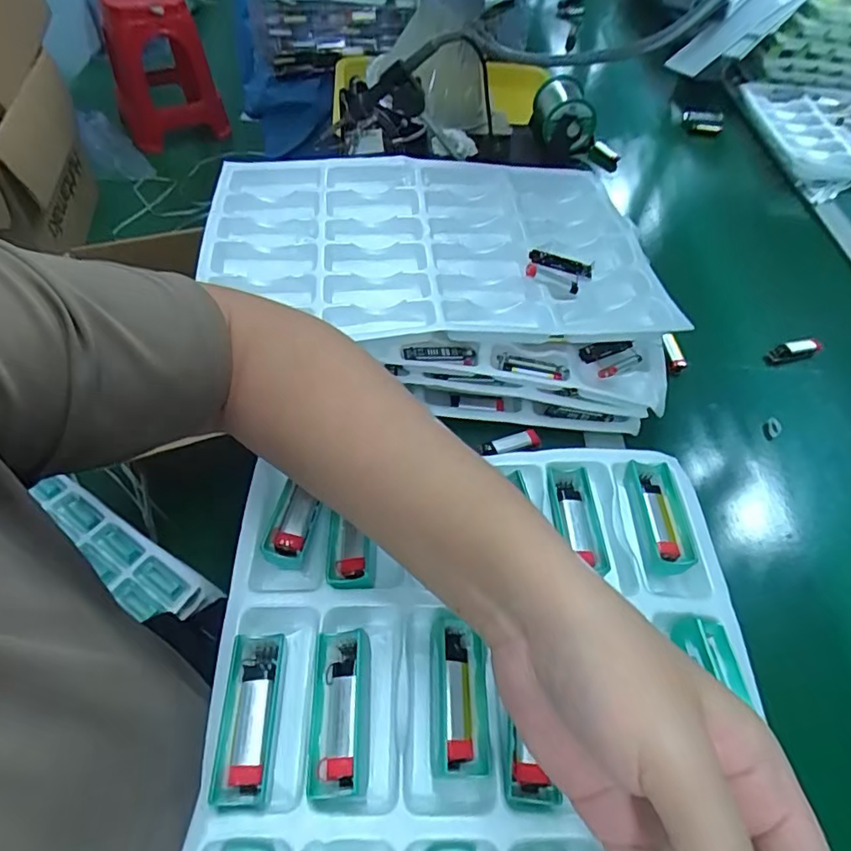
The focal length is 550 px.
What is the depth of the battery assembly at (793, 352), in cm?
66.0
